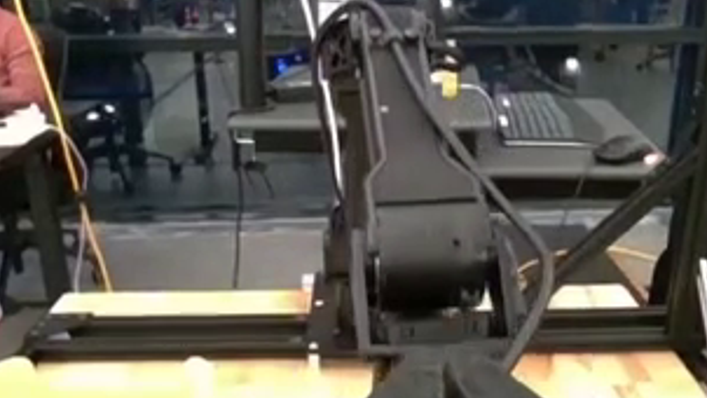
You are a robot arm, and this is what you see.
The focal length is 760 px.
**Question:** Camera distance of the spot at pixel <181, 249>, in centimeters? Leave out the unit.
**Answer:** 319.2

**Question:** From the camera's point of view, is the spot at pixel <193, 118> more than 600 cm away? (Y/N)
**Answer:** N.

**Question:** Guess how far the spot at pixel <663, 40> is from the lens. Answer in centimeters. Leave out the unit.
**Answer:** 352.6

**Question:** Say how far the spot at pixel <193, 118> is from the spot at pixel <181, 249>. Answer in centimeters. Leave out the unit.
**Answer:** 66.1

